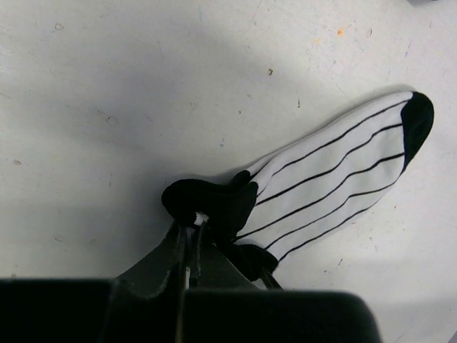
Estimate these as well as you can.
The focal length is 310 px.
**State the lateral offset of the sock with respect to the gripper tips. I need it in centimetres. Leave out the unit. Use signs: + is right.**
+6.8

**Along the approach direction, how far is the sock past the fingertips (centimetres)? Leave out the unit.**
3.8

